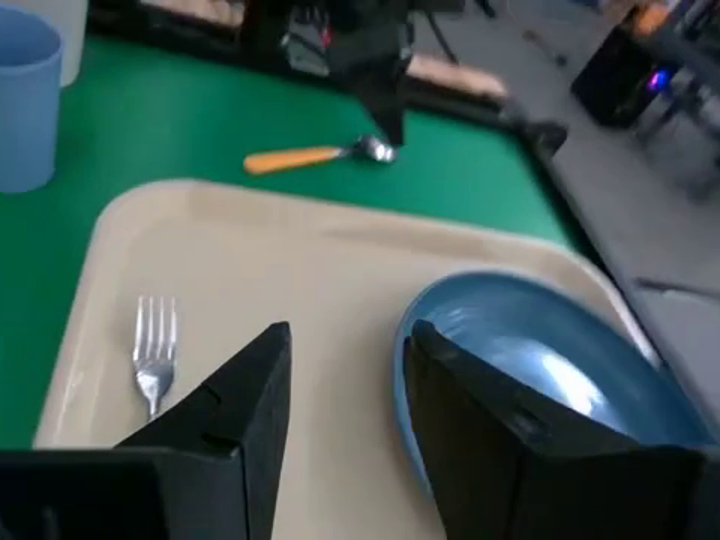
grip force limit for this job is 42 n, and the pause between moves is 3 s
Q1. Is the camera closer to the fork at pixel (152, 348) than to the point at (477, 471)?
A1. No

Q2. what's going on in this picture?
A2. a black gripper is held over a beige tray with a fork and a blue dish on it, on a green table with a cup and a spoon nearby.

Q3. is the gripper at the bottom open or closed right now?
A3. it's open

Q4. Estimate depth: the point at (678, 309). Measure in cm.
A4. Approximately 217.2 centimeters

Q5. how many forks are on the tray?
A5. just one

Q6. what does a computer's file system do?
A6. it organizes how files are stored and found on a drive.

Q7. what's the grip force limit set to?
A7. the grip force limit is 42 n.

